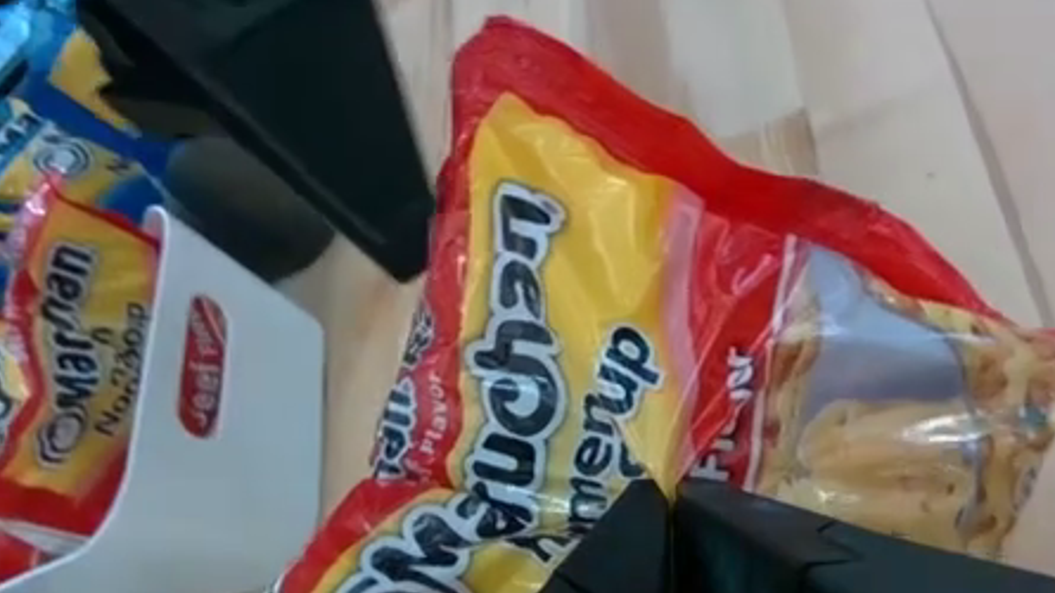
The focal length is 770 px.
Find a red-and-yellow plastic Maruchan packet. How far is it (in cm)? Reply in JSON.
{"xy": [84, 269], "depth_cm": 26.8}
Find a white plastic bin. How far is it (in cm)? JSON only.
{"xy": [212, 520], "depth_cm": 26.6}
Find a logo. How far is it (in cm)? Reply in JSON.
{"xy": [200, 394], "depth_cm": 27.4}
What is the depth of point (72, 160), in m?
0.306
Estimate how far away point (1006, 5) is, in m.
0.229
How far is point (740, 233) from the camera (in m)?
0.124
